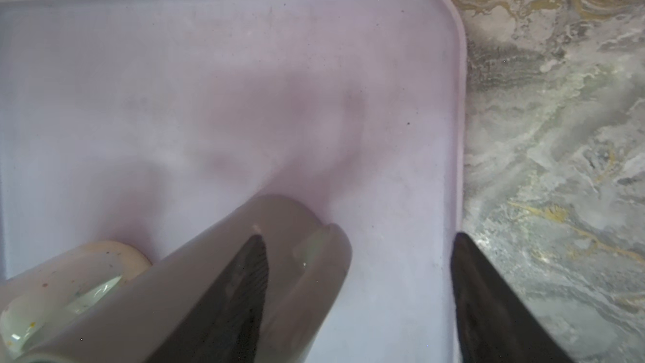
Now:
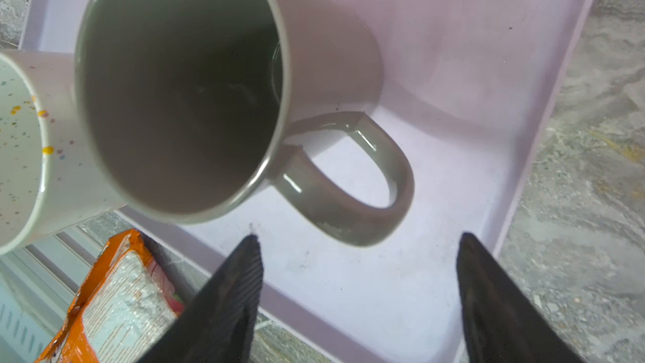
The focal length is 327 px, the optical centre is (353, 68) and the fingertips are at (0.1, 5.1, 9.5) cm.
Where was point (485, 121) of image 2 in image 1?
[412, 217]
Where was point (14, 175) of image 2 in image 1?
out of view
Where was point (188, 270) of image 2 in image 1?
out of view
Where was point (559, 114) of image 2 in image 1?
[478, 193]
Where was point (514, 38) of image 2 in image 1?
[414, 133]
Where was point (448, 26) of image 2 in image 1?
[354, 135]
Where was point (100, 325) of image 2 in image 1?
out of view
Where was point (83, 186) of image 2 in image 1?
out of view
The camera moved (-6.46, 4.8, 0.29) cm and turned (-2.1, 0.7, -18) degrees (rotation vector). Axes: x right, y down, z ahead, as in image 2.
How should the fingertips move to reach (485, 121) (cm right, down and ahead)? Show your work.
Same point in image 1: (412, 217)
Lens distortion: small
Without the rotation = (412, 217) rotated by (2.1, -0.7, 18) degrees = (361, 213)
Disparity in x = 361 - 485 = -124 px
Pixels from centre = 361 - 353 = 8 px
Depth = (focal length * move right - pixels from centre * move ahead) / disparity = (327 * (-6.46) - 8 * 0.29) / (-124) = (-2112.42 - 2.32) / (-124) = -2114.74 / (-124) = 17.1 cm
Right of the camera: about 6.8 cm
Down from the camera: about 2.6 cm
From the fingertips = (right, down, depth) - fingertips = (6.8, 2.6, 17.1) - (0.1, 5.1, 9.5) = (6.7, -2.5, 7.6) cm
Between the fingers? no
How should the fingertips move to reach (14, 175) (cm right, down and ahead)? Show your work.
Same point in image 1: out of view, so can't triangulate
Estimated depth: about 18.9 cm
Right of the camera: about -19.7 cm
Down from the camera: about 5.8 cm
From the fingertips = (right, down, depth) - fingertips = (-19.7, 5.8, 18.9) - (0.1, 5.1, 9.5) = (-19.8, 0.7, 9.4) cm
Between the fingers? no
